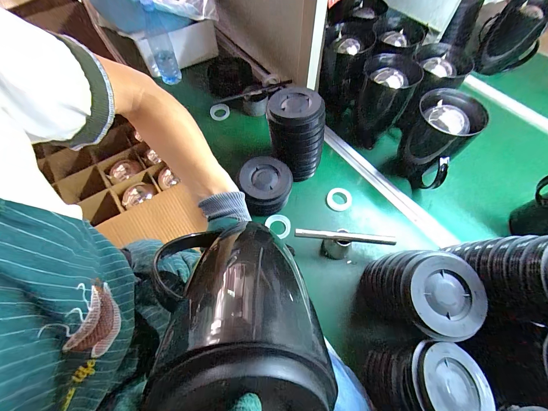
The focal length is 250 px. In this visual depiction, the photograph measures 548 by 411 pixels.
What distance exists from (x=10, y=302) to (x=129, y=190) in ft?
1.886

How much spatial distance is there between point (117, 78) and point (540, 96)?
4.108 feet

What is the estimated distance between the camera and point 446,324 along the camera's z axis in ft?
1.130

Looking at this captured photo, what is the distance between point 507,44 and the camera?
0.757 meters

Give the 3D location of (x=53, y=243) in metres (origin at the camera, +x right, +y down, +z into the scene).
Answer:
(-0.182, 0.031, 0.205)

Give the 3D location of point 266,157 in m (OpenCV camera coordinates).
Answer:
(-0.016, -0.110, 0.571)

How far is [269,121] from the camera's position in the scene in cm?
53.5

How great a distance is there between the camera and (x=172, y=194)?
66.4 centimetres

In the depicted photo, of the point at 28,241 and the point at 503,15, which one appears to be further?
the point at 503,15

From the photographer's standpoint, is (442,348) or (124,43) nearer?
(442,348)

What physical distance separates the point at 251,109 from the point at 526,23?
2.743ft

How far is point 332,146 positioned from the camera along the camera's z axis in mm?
670

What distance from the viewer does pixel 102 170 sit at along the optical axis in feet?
2.473

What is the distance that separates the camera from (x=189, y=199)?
64.7cm

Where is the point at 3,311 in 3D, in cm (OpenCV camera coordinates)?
(-20.0, 7.8, 18.4)

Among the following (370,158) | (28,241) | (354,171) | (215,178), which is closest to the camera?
(28,241)

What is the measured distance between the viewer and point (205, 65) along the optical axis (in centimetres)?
86.3

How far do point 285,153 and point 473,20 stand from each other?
816mm

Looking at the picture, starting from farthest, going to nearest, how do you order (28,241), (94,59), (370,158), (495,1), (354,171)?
1. (495,1)
2. (370,158)
3. (354,171)
4. (94,59)
5. (28,241)

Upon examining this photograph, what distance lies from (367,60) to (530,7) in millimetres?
557

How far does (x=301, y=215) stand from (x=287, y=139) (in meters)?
0.184

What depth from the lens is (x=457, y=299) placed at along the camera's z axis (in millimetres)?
359
